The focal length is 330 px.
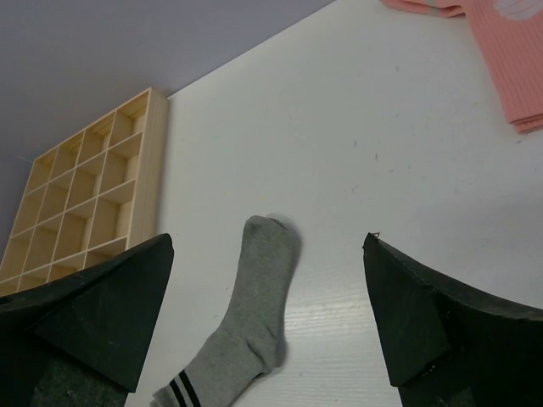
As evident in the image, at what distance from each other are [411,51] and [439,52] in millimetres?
36

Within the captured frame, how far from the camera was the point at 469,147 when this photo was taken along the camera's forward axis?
356 mm

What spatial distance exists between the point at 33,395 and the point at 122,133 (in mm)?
737

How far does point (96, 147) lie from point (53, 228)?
20.7 cm

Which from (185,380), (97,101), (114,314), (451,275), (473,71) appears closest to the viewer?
(114,314)

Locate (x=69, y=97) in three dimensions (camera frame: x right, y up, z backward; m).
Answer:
(-0.460, 0.228, -0.724)

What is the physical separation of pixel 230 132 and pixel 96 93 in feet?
1.216

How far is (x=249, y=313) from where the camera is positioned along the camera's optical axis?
0.418 m

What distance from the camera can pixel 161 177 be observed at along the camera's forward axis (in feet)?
2.043

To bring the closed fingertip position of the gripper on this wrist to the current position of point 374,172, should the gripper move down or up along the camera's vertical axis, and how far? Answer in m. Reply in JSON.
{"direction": "up", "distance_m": 0.054}

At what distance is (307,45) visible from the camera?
0.547m

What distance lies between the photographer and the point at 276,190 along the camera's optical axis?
0.471 meters

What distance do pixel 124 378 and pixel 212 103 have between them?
22.76 inches

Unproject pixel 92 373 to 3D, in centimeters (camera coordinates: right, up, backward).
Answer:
(-4.9, -4.5, -8.7)

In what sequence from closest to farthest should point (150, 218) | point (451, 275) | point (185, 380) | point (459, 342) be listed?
1. point (459, 342)
2. point (451, 275)
3. point (185, 380)
4. point (150, 218)

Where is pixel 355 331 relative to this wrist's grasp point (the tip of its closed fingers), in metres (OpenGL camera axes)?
(0.086, -0.117, -0.198)

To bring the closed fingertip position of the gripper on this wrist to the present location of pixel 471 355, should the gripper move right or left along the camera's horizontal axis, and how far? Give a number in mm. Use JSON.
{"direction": "right", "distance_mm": 44}

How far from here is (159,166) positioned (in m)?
0.629

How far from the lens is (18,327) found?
63 millimetres

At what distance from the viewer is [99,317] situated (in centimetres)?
9.1

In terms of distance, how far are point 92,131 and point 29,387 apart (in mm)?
842

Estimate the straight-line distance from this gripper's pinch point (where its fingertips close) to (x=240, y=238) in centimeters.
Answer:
32.8

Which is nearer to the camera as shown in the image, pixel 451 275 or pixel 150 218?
pixel 451 275

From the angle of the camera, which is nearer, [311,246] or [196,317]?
[311,246]

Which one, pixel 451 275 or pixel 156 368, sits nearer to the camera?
pixel 451 275

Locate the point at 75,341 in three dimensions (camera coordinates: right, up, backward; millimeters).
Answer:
(-49, -34, -80)

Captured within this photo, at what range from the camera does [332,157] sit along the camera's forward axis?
17.42 inches
